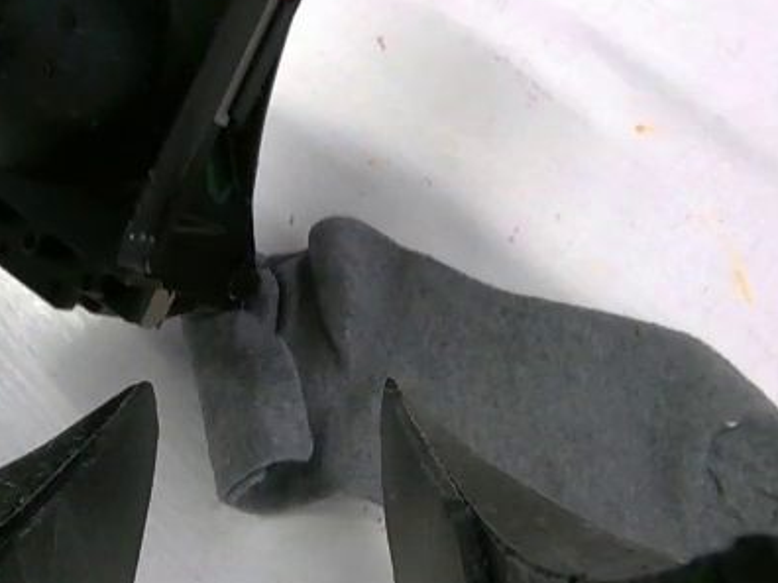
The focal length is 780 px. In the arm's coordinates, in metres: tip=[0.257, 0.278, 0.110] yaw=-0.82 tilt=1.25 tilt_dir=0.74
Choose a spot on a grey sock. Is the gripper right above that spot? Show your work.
Grey sock: pixel (619, 417)
Going straight down, the gripper lands at: (265, 470)
Offset right in the picture ≈ 0.117 m
Offset up in the picture ≈ 0.024 m
Picture right, in the arm's axes = (cos(yaw), sin(yaw)) = (cos(-0.82), sin(-0.82)) = (0.682, -0.731)
Picture up, in the arm's axes = (-sin(yaw), cos(yaw)) = (0.731, 0.682)
Move = offset right · picture right + offset up · picture up = 0.117 · (0.682, -0.731) + 0.024 · (0.731, 0.682) = (0.097, -0.069) m
Goal = tip + move = (0.257, 0.278) + (0.097, -0.069) = (0.354, 0.209) m
Length of the move = √(0.097² + (-0.069)²) = 0.119 m
Lined up (within 0.02 m)? 0.119 ≥ 0.02, so no
